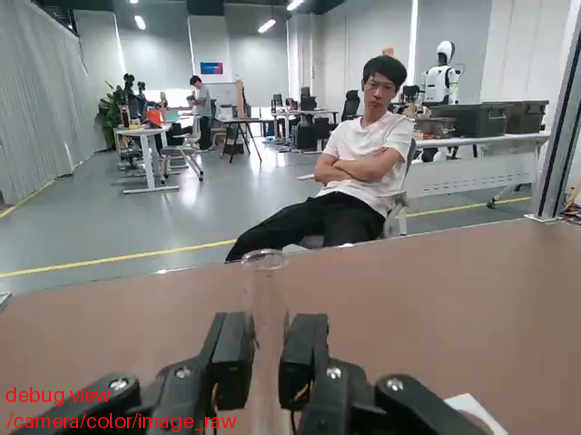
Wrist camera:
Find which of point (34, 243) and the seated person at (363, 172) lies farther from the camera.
Point (34, 243).
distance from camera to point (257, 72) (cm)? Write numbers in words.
Six hundred seventy-six centimetres.
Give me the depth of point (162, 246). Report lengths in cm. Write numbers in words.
Two hundred seventy-four centimetres.
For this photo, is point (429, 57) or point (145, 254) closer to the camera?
Point (145, 254).
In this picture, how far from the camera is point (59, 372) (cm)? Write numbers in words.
Thirty-nine centimetres.
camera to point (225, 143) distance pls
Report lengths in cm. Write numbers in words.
Six hundred sixty-one centimetres.
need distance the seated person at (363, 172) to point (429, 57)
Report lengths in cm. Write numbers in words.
Four hundred fifty-five centimetres.
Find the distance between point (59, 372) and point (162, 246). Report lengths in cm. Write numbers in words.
Two hundred forty-seven centimetres.
